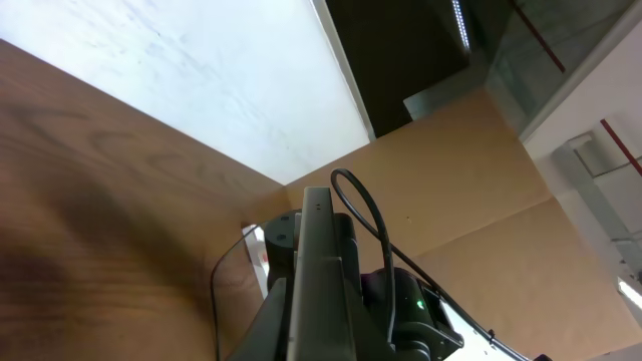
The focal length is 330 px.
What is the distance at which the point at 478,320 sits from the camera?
90.3cm

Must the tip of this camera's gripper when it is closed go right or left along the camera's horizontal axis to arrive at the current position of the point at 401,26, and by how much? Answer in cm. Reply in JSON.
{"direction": "right", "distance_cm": 17.4}

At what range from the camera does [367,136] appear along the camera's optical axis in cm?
110.8

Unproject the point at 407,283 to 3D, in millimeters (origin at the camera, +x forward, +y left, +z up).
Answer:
(296, -76, -93)

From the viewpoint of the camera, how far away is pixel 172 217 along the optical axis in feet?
1.780

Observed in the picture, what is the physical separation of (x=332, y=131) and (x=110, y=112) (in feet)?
1.913

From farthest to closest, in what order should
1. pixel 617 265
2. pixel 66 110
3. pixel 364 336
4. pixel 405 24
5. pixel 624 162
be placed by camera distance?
pixel 617 265 > pixel 624 162 > pixel 405 24 > pixel 66 110 > pixel 364 336

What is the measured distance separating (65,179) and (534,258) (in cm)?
105.1

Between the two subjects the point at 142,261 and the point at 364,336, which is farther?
the point at 142,261

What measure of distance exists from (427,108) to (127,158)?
0.903 meters

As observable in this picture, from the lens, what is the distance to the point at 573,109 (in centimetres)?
190.1

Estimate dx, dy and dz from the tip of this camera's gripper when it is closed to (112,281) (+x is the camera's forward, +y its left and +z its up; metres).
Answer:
(0.290, 0.251, -0.086)

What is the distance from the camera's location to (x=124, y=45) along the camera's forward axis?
46.0 centimetres

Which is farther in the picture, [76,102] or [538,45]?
[538,45]

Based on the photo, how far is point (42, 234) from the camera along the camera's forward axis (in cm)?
33.4

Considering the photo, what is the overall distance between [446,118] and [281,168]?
0.568 meters

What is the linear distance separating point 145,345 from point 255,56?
0.468 metres

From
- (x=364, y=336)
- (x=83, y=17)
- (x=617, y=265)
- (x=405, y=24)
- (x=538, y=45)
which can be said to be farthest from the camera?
(x=617, y=265)

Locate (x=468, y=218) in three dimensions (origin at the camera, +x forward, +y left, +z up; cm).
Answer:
(97.6, -43.6, -11.2)

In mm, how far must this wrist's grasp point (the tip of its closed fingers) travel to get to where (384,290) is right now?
192

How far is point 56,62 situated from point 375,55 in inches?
23.80

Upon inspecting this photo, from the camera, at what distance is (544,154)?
109.53 inches

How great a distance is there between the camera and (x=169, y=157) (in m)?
0.608

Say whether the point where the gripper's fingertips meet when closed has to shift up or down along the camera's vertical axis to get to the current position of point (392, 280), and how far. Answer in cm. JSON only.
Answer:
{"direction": "down", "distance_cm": 4.9}

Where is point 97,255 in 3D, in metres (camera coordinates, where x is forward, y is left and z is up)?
(0.382, 0.267, -0.088)

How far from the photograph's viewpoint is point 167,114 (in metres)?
0.624

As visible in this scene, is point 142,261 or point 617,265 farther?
point 617,265
